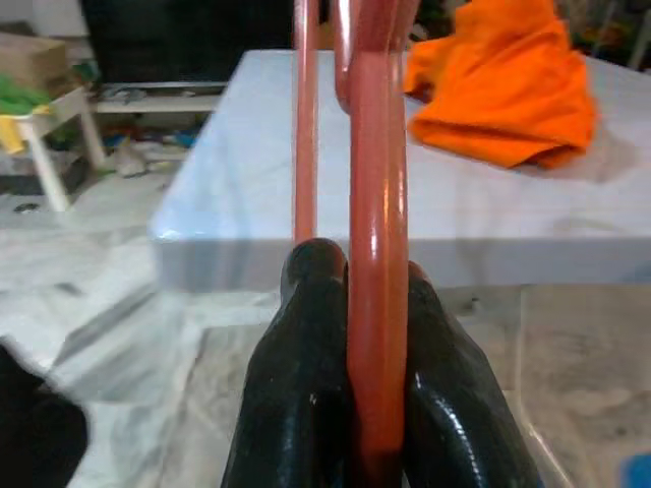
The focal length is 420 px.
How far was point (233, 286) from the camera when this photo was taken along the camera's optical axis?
0.833 ft

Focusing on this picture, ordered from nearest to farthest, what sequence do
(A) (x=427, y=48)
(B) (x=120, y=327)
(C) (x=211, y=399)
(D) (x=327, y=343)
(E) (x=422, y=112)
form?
(D) (x=327, y=343) < (E) (x=422, y=112) < (A) (x=427, y=48) < (C) (x=211, y=399) < (B) (x=120, y=327)

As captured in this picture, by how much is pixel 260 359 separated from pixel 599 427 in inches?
45.12

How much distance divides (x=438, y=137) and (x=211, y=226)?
0.226 m

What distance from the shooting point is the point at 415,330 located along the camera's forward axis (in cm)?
6.4

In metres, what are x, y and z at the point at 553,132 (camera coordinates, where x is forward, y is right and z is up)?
(0.331, 0.178, 0.087)

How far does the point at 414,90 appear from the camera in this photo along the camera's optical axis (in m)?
0.492

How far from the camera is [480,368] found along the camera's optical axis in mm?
61

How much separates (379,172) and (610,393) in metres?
1.240

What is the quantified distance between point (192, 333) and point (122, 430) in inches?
11.84

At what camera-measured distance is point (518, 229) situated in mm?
263

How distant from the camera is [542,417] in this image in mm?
957

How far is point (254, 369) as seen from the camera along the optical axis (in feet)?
0.202

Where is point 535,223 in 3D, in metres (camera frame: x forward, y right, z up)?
(0.268, 0.132, 0.012)

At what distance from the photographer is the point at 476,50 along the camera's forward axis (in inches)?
14.88

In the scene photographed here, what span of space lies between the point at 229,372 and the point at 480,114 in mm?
919

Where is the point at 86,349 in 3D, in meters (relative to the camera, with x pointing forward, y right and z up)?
(1.109, -0.651, -0.288)

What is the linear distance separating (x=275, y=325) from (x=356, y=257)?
20mm

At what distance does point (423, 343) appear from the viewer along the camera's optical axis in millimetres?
62

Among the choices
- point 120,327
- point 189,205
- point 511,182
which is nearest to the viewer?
point 189,205

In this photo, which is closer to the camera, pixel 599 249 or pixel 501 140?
pixel 599 249

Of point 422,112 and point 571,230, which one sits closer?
point 571,230

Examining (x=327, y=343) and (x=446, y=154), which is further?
(x=446, y=154)
